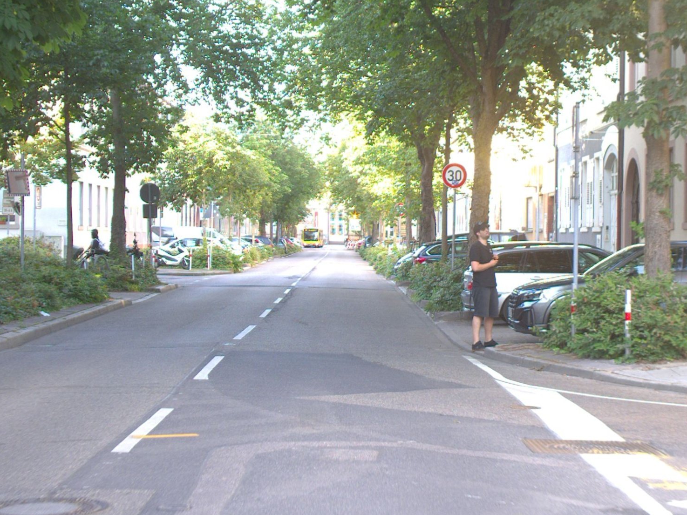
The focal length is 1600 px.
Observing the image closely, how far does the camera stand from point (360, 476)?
10.5 metres

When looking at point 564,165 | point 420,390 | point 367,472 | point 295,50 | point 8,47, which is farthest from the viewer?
point 564,165

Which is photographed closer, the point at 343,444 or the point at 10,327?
the point at 343,444

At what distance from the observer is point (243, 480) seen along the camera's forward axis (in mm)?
10288

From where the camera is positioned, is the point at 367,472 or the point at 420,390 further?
the point at 420,390

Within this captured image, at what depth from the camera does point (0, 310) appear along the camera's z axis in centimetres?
2253

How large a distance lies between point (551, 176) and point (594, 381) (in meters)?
48.2

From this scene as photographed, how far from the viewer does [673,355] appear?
1909cm

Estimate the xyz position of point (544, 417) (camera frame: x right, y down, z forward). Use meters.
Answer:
(1.79, 1.43, 14.26)

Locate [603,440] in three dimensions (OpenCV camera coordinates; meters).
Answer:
(2.08, 1.46, 12.78)

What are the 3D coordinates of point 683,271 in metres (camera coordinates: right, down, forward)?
(4.44, 0.18, 20.83)

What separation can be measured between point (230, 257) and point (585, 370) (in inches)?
2019

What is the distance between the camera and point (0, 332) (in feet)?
77.1

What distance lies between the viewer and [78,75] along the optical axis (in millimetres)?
39428

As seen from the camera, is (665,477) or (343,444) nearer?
(665,477)

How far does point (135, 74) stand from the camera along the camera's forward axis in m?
33.9

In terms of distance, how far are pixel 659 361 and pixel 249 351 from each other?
5.75 m

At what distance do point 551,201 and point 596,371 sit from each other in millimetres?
47235

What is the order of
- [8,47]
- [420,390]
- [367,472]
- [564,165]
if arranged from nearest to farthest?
[367,472] < [420,390] < [8,47] < [564,165]

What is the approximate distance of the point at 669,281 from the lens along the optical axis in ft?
66.6

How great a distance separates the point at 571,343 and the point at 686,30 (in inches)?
171

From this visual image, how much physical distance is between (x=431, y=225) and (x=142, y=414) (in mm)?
46905

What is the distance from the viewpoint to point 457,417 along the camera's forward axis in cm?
1425
